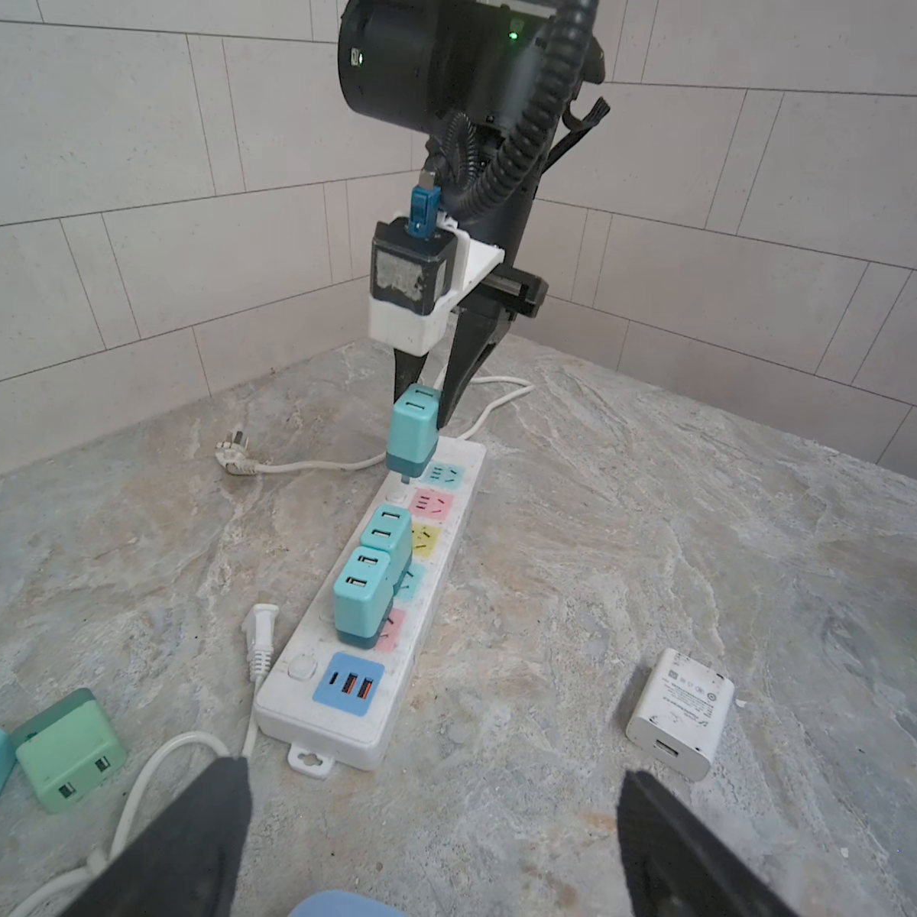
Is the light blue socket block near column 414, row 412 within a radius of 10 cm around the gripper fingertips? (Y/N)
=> N.
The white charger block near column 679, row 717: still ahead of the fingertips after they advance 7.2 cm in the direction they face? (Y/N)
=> Y.
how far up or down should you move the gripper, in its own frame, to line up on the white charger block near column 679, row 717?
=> 16.5 cm down.
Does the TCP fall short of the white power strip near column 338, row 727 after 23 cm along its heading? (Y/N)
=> N.
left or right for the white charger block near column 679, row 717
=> right
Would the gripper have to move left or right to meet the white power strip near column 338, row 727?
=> left
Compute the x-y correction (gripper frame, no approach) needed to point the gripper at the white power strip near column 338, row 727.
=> 5.5 cm left, then 15.6 cm down.
